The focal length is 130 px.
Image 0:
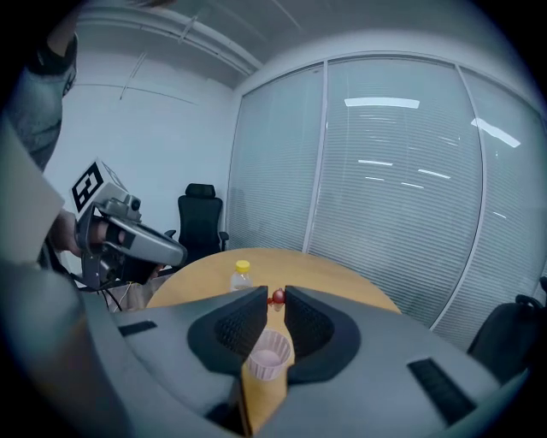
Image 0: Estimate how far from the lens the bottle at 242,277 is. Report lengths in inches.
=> 13.9 inches
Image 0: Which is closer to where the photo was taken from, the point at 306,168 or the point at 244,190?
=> the point at 306,168
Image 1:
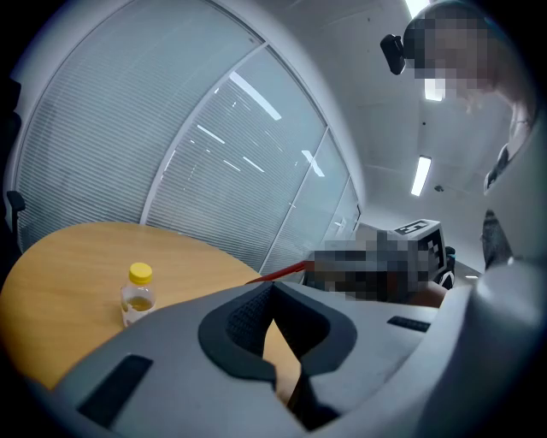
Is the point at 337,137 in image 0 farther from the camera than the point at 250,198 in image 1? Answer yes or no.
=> no
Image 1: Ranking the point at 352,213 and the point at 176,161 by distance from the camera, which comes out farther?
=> the point at 352,213
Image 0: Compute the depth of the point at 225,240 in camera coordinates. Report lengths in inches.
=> 50.0 inches
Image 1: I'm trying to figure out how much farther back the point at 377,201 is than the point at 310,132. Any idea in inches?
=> 84.0 inches
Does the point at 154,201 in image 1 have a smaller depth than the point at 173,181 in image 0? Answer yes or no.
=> yes
